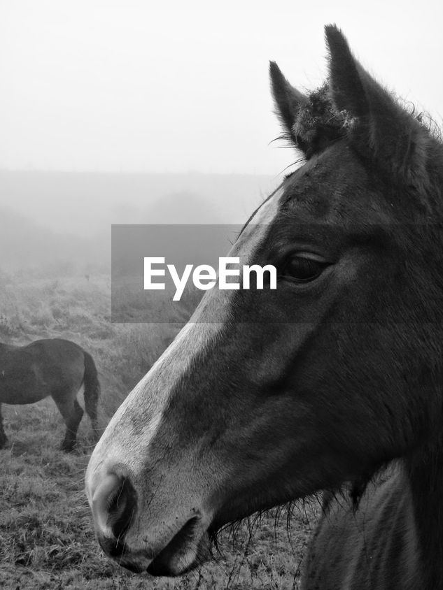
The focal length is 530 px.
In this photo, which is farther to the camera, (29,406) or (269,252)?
(29,406)

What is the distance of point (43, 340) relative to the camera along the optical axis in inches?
341

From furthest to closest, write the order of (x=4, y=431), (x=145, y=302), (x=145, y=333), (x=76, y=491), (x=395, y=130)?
(x=145, y=302) → (x=145, y=333) → (x=4, y=431) → (x=76, y=491) → (x=395, y=130)

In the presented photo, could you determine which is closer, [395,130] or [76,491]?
[395,130]

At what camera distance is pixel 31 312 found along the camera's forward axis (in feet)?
46.8

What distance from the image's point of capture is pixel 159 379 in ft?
5.22

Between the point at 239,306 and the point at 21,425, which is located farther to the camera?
the point at 21,425

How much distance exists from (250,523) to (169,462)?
27.1 inches

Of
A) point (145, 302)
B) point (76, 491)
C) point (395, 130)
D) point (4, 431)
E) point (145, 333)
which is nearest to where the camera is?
point (395, 130)

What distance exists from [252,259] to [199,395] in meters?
0.44

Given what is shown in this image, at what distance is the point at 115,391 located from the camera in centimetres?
967

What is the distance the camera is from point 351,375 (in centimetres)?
163

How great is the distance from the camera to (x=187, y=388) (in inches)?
62.3

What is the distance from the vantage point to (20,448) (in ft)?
27.3

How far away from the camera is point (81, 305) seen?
51.2 ft

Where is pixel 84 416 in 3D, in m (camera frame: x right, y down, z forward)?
(-2.38, 2.11, 9.24)

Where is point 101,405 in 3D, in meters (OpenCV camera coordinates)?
(-2.08, 1.90, 9.20)

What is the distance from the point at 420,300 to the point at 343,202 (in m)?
0.38

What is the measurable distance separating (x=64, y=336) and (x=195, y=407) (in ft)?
40.2

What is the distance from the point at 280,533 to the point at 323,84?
213 inches

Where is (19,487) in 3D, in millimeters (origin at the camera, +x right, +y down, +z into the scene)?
(-2567, 2439, 6776)

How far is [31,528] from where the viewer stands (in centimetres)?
592

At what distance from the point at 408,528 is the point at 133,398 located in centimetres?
120
